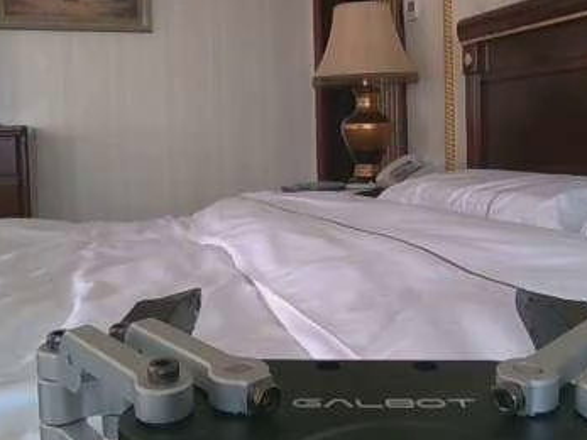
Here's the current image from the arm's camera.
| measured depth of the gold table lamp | 2563 millimetres |
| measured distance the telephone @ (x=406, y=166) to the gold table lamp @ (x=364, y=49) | 492 millimetres |
